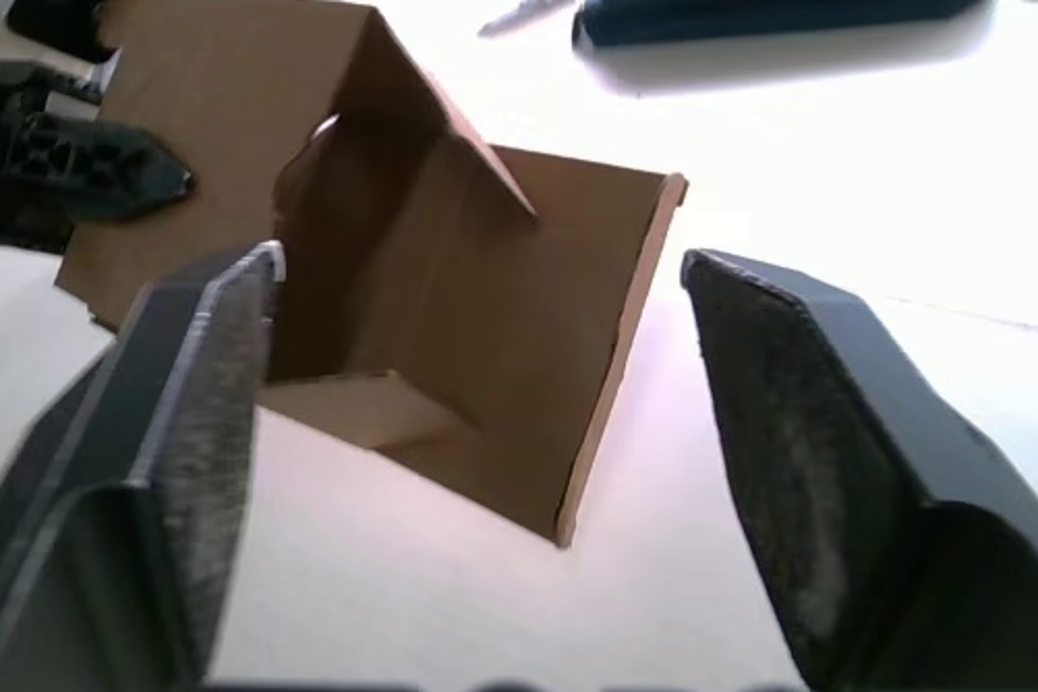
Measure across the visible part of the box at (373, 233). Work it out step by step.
Actual size ≈ 17.9 cm
Endpoints: (102, 107), (628, 352)
Apparent size = √((628 - 102)² + (352 - 107)²) = 580 px
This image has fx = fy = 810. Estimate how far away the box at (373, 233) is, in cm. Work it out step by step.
Depth = focal length · actual size / apparent size = 810 · 17.9 / 580 = 25.0 cm
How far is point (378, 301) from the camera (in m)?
0.245
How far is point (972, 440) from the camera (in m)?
0.064
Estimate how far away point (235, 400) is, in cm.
8.1
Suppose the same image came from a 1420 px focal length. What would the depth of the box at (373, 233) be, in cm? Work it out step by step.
Depth = focal length · actual size / apparent size = 1420 · 17.9 / 580 = 43.8 cm
